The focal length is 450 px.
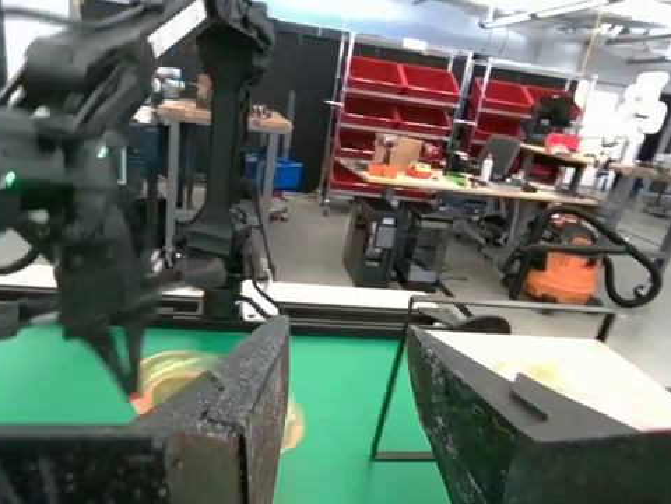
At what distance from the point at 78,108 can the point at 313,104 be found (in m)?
3.905

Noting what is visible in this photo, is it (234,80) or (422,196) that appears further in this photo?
(422,196)

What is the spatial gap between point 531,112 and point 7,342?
400.2 centimetres

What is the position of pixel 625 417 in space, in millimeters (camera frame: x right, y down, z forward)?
(196, 113, 322)

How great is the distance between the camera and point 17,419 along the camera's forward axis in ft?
1.298

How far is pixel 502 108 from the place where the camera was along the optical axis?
387.4 centimetres

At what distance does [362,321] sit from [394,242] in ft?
7.290

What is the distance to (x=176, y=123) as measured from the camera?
237.1cm

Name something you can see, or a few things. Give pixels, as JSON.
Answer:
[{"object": "amber plate", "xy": [178, 377]}]

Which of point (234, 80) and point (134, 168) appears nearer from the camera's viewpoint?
point (234, 80)

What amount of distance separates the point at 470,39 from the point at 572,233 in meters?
2.721

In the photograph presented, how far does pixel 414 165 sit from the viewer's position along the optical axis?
9.891 feet

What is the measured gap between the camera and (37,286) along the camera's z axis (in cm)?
60.0

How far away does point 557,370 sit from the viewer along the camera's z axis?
37.5 cm

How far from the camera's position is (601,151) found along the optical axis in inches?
122.03

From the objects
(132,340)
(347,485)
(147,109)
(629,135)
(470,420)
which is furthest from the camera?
(629,135)

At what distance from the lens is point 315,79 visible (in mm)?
3944

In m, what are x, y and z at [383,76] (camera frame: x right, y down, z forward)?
(0.380, -1.419, 3.693)
